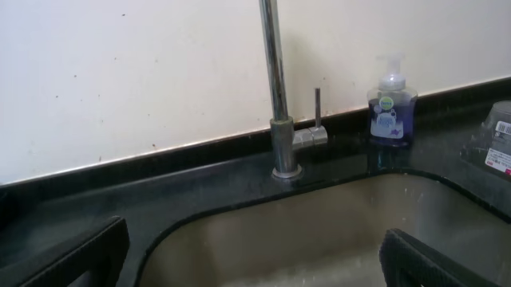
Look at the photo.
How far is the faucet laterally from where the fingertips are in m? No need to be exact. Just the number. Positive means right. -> +0.05
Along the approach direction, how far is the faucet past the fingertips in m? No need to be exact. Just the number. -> 0.31
